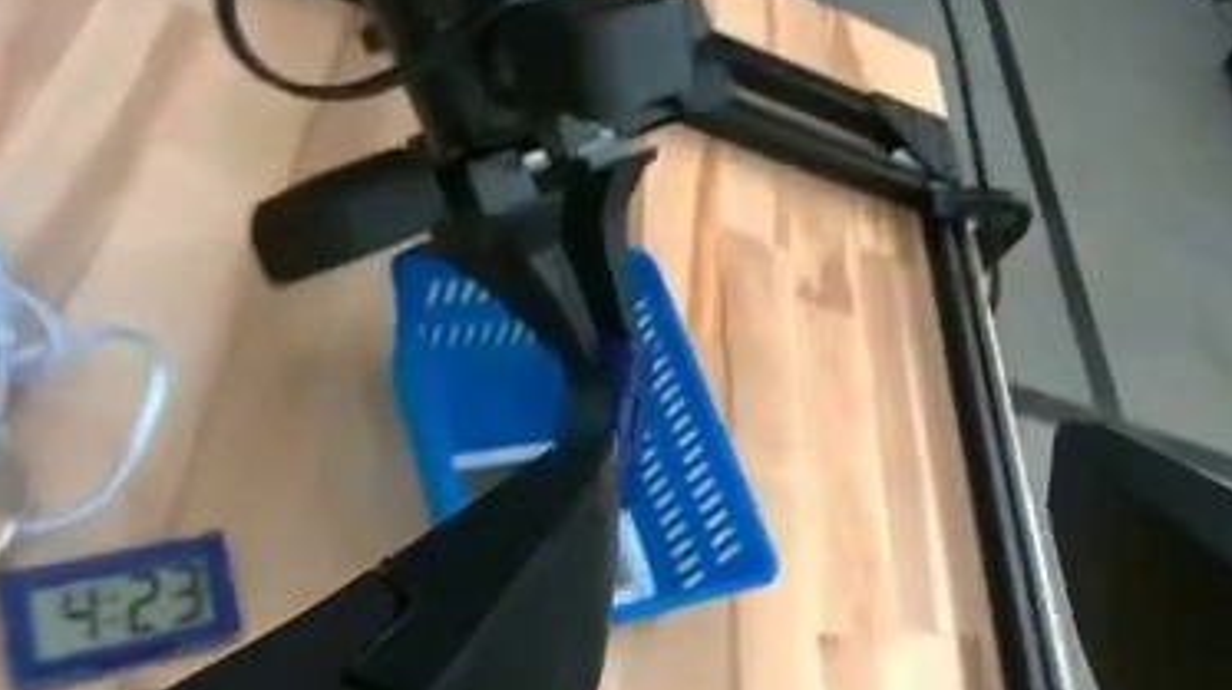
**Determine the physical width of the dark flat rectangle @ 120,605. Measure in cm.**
3.7 cm

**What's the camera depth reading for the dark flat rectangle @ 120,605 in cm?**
32.7 cm

